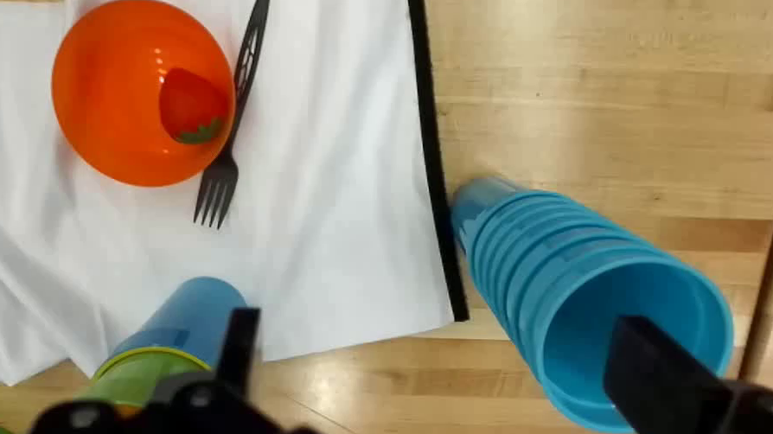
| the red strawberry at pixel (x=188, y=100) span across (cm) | 4.5 |
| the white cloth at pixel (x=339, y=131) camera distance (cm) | 45.4 |
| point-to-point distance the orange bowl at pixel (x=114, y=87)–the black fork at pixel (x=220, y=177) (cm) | 9.4 |
